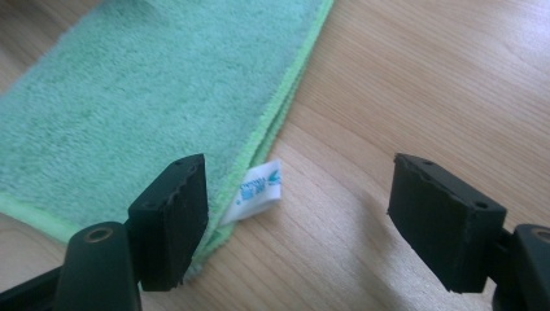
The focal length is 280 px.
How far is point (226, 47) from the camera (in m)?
0.154
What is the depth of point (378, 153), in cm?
12.9
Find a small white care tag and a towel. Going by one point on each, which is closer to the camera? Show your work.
Small white care tag: pixel (258, 193), depth ≈ 11.7 cm
Towel: pixel (162, 83), depth ≈ 14.5 cm
Depths: 11.7 < 14.5
Closer: small white care tag
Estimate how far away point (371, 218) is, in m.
0.116
